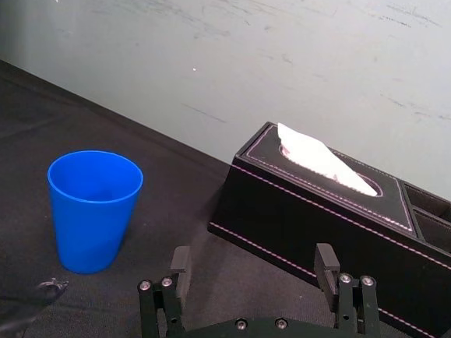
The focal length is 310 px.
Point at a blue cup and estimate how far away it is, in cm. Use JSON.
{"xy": [94, 207], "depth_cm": 19.7}
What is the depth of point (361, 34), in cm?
56.2
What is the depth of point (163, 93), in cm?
74.4
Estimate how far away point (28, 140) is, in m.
0.36
